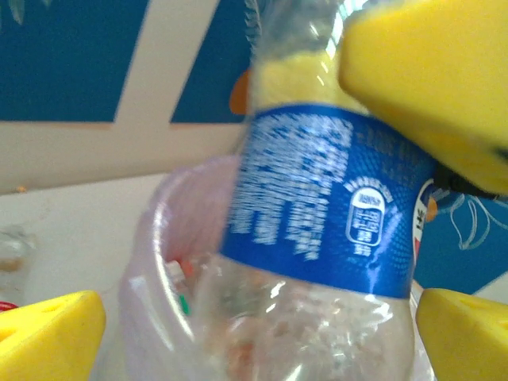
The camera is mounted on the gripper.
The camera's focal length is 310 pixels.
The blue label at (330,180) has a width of 0.045 m.
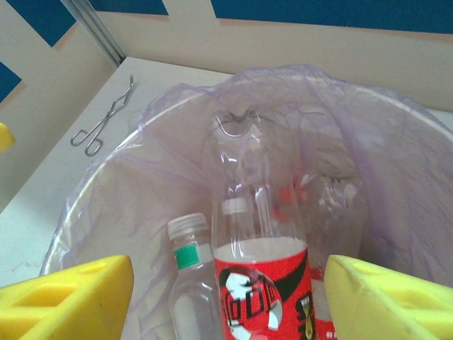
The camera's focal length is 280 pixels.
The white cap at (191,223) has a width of 0.018 m.
